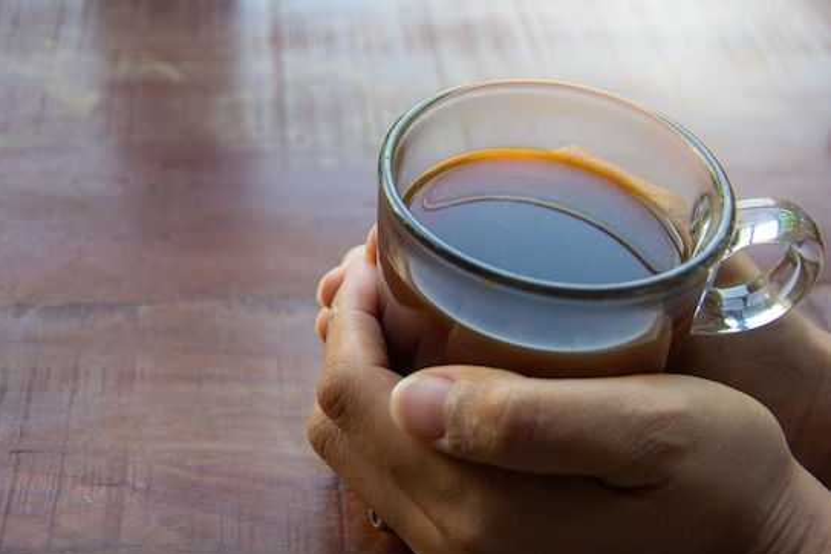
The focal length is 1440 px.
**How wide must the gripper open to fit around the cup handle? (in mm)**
Around 23 millimetres across.

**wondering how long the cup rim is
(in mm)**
About 82 millimetres, I think.

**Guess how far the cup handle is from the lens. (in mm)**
Depth: 365 millimetres.

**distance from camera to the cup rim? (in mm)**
It's roughly 312 millimetres from the lens.

